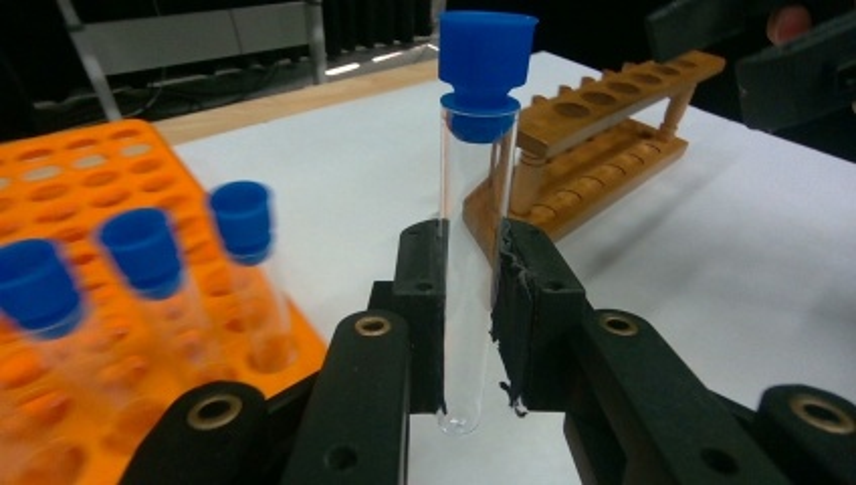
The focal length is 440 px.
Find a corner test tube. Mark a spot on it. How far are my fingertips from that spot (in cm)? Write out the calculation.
Where the fingertips would meet: pixel (467, 250), depth ≈ 11.2 cm
Corner test tube: pixel (239, 201), depth ≈ 11.5 cm
Forward = object depth - fingertip depth = 11.5 - 11.2 = 0.3 cm
Right of the fingertips ≈ -5.9 cm
Down from the fingertips ≈ -1.3 cm
Straight-line distance = sqrt(forward^2 + right^2 + down^2) = sqrt(0.3^2 + (-5.9)^2 + (-1.3)^2) = 6.0 cm
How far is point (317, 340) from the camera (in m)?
0.164
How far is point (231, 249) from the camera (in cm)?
11.7
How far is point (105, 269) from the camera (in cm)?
18.4
